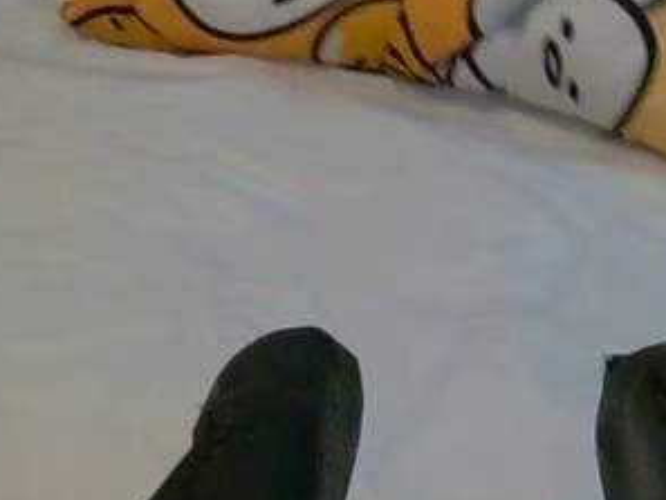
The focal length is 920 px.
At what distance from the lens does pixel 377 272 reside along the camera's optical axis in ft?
1.342

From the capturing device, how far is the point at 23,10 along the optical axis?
734 millimetres

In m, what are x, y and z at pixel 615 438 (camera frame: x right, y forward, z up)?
(0.030, 0.095, -0.020)

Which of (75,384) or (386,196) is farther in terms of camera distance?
(386,196)

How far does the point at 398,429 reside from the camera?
0.336 meters

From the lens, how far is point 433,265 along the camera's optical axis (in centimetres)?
40.5

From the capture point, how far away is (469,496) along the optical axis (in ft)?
1.009

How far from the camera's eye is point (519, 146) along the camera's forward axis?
46.7cm

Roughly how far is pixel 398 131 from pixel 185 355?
18.4 cm

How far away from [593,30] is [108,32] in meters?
0.355

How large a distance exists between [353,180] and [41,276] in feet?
0.515

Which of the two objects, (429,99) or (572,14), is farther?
(429,99)

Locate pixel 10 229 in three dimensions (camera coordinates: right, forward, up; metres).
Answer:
(-0.163, 0.482, 0.009)

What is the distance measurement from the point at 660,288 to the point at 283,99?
10.33 inches

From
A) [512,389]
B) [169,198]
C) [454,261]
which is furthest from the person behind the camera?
[169,198]

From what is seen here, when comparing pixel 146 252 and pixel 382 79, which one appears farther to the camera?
pixel 382 79

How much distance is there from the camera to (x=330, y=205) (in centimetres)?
45.6

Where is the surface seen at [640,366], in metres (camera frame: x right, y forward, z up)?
(0.030, 0.088, -0.012)

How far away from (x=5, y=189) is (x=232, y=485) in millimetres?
480

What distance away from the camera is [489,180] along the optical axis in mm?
449

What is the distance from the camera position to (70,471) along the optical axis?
1.131ft

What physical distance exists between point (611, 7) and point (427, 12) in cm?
10.6

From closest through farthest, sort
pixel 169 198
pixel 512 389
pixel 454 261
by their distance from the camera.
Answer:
pixel 512 389 → pixel 454 261 → pixel 169 198
